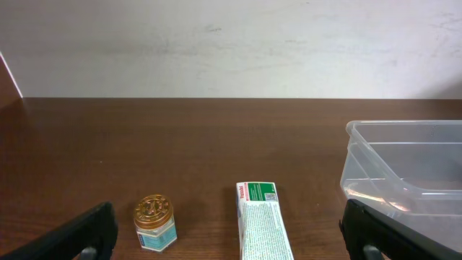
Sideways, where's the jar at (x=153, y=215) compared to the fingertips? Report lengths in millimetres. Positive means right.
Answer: -80
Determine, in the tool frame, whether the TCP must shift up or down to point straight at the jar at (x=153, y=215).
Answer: down
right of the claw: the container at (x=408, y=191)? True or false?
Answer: true
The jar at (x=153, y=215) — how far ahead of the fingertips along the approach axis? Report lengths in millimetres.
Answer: 106
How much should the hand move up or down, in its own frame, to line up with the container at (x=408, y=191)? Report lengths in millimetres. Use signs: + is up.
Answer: -68
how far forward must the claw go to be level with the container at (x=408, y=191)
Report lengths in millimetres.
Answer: 93
